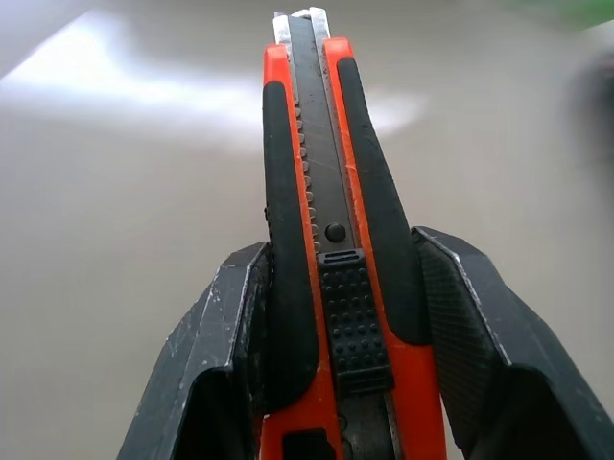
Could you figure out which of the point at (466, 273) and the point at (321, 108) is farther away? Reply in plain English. I'd go with the point at (321, 108).
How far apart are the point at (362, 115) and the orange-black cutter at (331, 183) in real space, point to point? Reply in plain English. I'd say 23 millimetres.
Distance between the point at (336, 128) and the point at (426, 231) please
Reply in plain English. 39 millimetres
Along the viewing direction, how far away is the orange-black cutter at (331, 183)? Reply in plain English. The orange-black cutter at (331, 183) sits about 100 millimetres away.
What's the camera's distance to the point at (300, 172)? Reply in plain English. That's 101 millimetres.
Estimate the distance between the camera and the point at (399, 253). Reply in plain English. It's roughly 87 millimetres from the lens.
